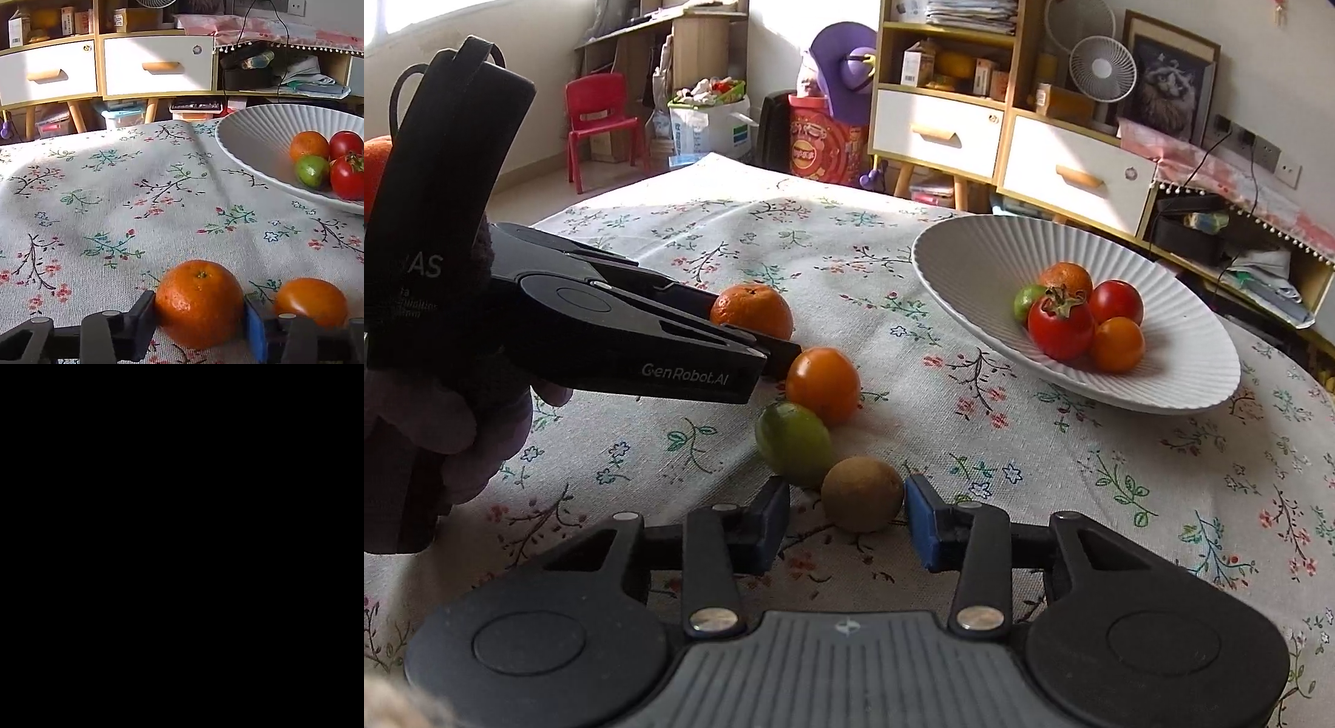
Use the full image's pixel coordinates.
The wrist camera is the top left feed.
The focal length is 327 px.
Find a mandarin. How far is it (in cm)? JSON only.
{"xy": [198, 302], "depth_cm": 12.7}
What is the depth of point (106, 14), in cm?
90.4
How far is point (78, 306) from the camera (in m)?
0.164
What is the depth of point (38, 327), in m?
0.090
